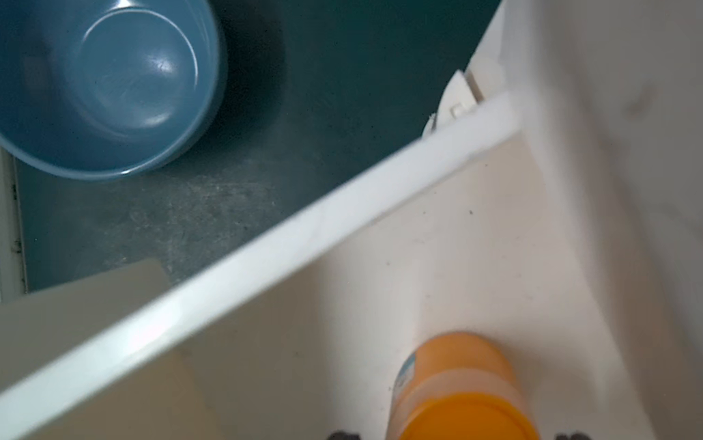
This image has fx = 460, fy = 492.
Q: Please tell me the depth of point 93,216 as seen from the camera.
A: 307 mm
Q: From the camera, how far is point 34,246?
A: 310 mm
Q: Estimate the true distance between point 34,246 and point 377,133.
A: 209 mm
Q: Give me the direct distance from point 87,59 to point 20,111.
A: 45 mm
Q: how far point 85,213 from point 21,283
A: 51 mm
Q: Work out how far point 377,133 is from the camera's viewpoint.
A: 290 mm
